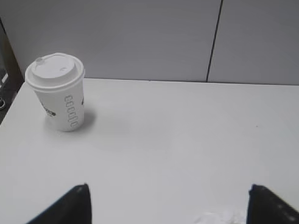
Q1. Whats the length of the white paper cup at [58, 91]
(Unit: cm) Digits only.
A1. 12.4

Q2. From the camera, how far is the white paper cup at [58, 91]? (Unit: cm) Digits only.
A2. 44.3

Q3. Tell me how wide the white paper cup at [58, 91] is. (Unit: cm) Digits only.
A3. 7.3

